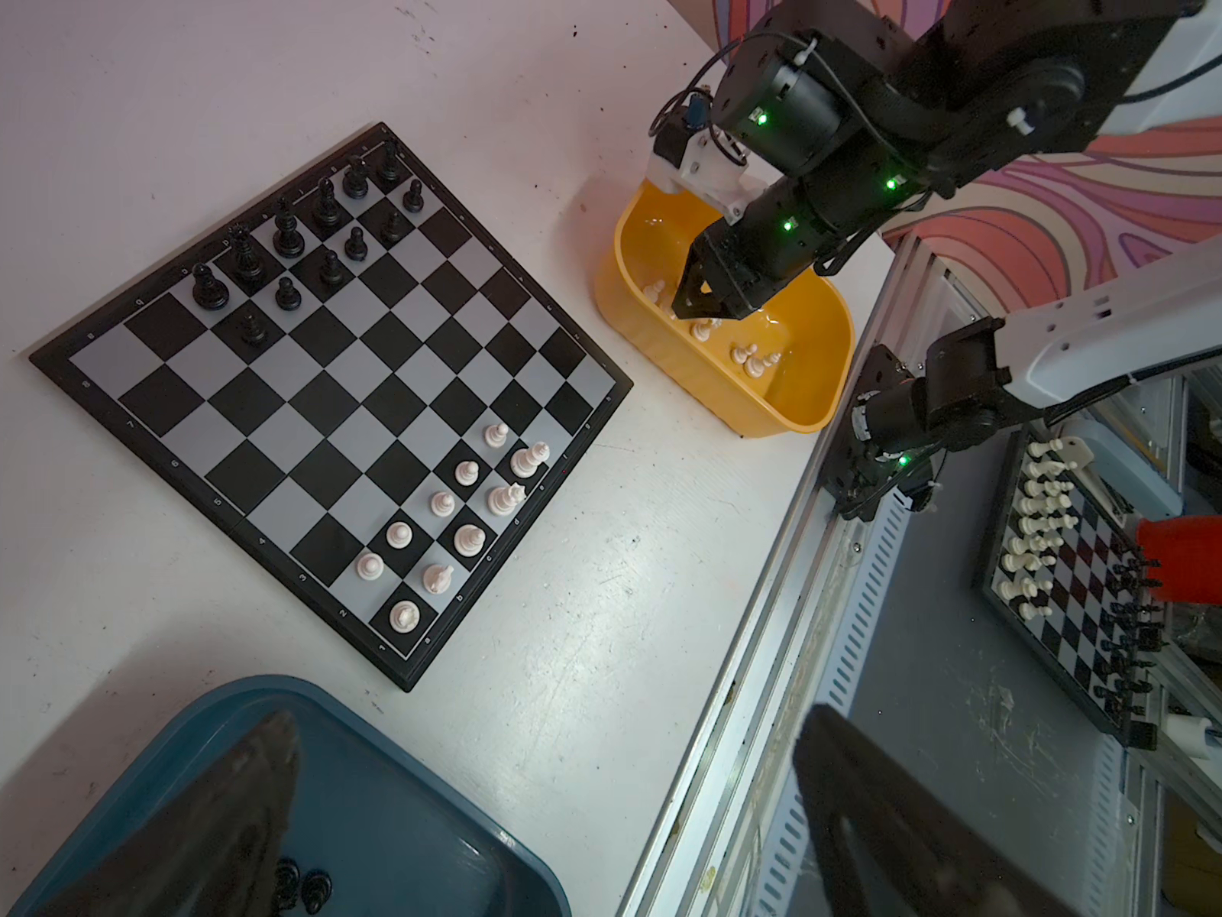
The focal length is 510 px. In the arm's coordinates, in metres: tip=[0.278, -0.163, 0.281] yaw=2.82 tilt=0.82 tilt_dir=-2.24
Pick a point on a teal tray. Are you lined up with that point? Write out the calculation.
Teal tray: at (412, 834)
Going straight down, the gripper lands at: (396, 655)
Error right in the image ≈ 0.018 m
Error up in the image ≈ -0.098 m
Image right, in the arm's axes = (cos(yaw), sin(yaw)) = (cos(2.82), sin(2.82)) = (-0.949, 0.316)
Image up, in the arm's axes = (-sin(yaw), cos(yaw)) = (-0.316, -0.949)
Move = error right * image right + error up * image up = 0.018 * (-0.949, 0.316) + (-0.098) * (-0.316, -0.949) = (0.014, 0.099) m
Target = tip + move = (0.278, -0.163) + (0.014, 0.099) = (0.292, -0.064) m
Length of the move = sqrt(0.014^2 + 0.099^2) = 0.100 m
Lined up (within 0.02 m)? 0.100 >= 0.02, so no
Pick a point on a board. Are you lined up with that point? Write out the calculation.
Board: at (331, 398)
Going straight down, the gripper lands at: (396, 655)
Error right in the image ≈ -0.054 m
Error up in the image ≈ 0.153 m
Image right, in the arm's axes = (cos(yaw), sin(yaw)) = (cos(2.82), sin(2.82)) = (-0.949, 0.316)
Image up, in the arm's axes = (-sin(yaw), cos(yaw)) = (-0.316, -0.949)
Move = error right * image right + error up * image up = -0.054 * (-0.949, 0.316) + 0.153 * (-0.316, -0.949) = (0.003, -0.162) m
Target = tip + move = (0.278, -0.163) + (0.003, -0.162) = (0.281, -0.325) m
Length of the move = sqrt(0.003^2 + (-0.162)^2) = 0.162 m
Lined up (within 0.02 m)? 0.162 >= 0.02, so no
